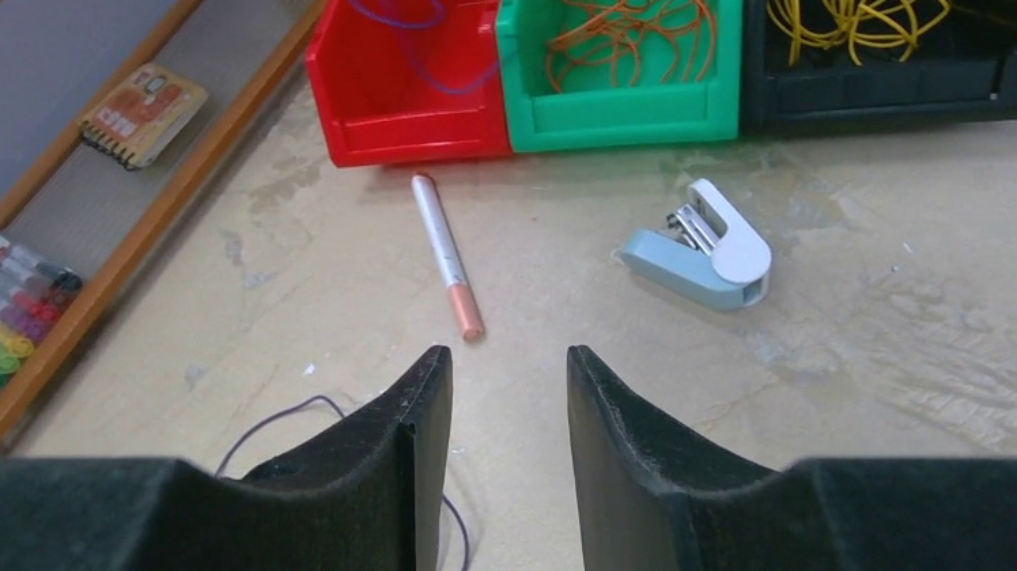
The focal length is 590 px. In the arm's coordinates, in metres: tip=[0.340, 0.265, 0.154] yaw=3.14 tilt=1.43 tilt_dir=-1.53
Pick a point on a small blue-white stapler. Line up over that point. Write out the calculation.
Small blue-white stapler: at (709, 265)
Going straight down, the gripper lands at: (607, 482)
Error right in the image ≈ 0.059 m
Error up in the image ≈ 0.088 m
Image right, in the arm's axes = (cos(yaw), sin(yaw)) = (cos(3.14), sin(3.14)) = (-1.000, 0.002)
Image up, in the arm's axes = (-sin(yaw), cos(yaw)) = (-0.002, -1.000)
Move = error right × image right + error up × image up = 0.059 × (-1.000, 0.002) + 0.088 × (-0.002, -1.000) = (-0.059, -0.088) m
Goal = tip + move = (0.340, 0.265) + (-0.059, -0.088) = (0.281, 0.177) m
Distance to move = √((-0.059)² + (-0.088)²) = 0.106 m
Lined up to begin with (within 0.02 m)? 0.106 ≥ 0.02, so no
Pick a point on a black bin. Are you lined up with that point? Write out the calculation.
Black bin: at (970, 76)
Going straight down, the gripper lands at: (607, 482)
Error right in the image ≈ 0.183 m
Error up in the image ≈ 0.153 m
Image right, in the arm's axes = (cos(yaw), sin(yaw)) = (cos(3.14), sin(3.14)) = (-1.000, 0.002)
Image up, in the arm's axes = (-sin(yaw), cos(yaw)) = (-0.002, -1.000)
Move = error right × image right + error up × image up = 0.183 × (-1.000, 0.002) + 0.153 × (-0.002, -1.000) = (-0.183, -0.153) m
Goal = tip + move = (0.340, 0.265) + (-0.183, -0.153) = (0.157, 0.112) m
Distance to move = √((-0.183)² + (-0.153)²) = 0.239 m
Lined up (within 0.02 m)? 0.239 ≥ 0.02, so no
